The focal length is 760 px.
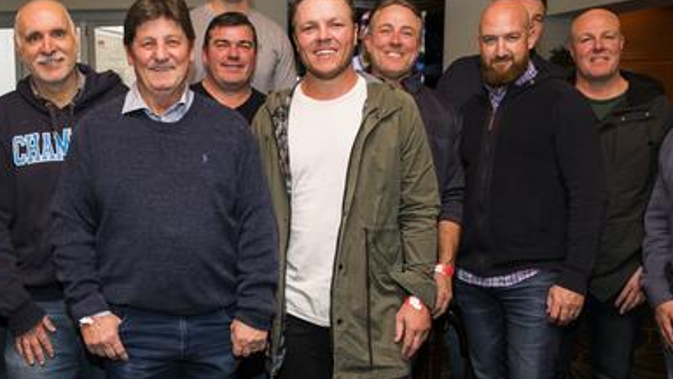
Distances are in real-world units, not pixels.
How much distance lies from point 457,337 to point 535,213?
991 millimetres

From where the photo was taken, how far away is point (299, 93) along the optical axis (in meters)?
2.21

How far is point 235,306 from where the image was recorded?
2.03 m

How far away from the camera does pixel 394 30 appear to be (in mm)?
2683

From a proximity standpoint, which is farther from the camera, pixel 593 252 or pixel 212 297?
pixel 593 252

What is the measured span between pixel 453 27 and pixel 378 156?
645 centimetres

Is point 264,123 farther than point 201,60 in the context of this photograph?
No

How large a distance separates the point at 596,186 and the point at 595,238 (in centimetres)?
16

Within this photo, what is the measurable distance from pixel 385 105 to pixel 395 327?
0.62m

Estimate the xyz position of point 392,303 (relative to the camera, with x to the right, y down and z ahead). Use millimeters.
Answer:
(155, 319, 2137)

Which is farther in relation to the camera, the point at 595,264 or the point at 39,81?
the point at 595,264

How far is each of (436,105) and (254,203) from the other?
86 cm

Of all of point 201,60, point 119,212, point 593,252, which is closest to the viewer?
point 119,212

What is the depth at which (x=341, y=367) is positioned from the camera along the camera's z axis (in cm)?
207

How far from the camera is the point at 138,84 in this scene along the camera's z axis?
77.1 inches

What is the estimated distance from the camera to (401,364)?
6.95ft

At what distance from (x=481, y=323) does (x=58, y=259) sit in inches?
54.9

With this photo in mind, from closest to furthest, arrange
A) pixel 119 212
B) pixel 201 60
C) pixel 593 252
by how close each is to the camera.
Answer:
pixel 119 212 < pixel 593 252 < pixel 201 60

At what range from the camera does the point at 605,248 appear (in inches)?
106

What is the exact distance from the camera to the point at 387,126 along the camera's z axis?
83.5 inches

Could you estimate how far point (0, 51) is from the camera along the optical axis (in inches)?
340

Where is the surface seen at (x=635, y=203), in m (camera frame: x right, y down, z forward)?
(1.03, 0.05, 2.72)

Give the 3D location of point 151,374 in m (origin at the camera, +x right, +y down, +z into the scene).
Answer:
(-0.48, 0.48, 1.93)
